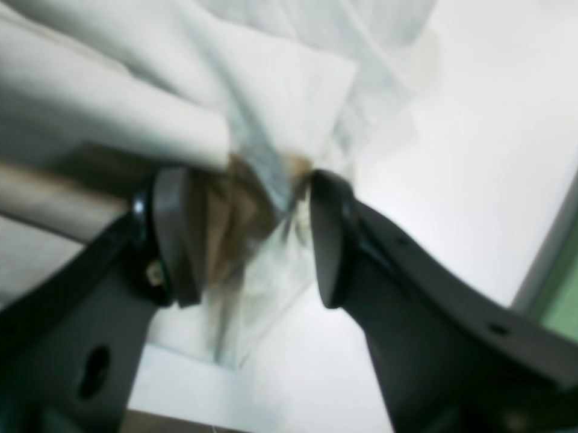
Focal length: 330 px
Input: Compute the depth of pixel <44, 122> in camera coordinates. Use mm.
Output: It's about 94 millimeters away.
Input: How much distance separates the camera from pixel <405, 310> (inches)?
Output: Estimated at 2.7 inches.
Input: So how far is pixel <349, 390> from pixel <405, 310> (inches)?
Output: About 4.4 inches, straight-line.
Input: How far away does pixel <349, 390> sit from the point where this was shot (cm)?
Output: Close to 16.0 centimeters.
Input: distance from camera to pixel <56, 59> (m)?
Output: Maybe 0.088 meters.
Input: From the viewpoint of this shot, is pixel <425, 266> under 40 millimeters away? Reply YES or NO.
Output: NO
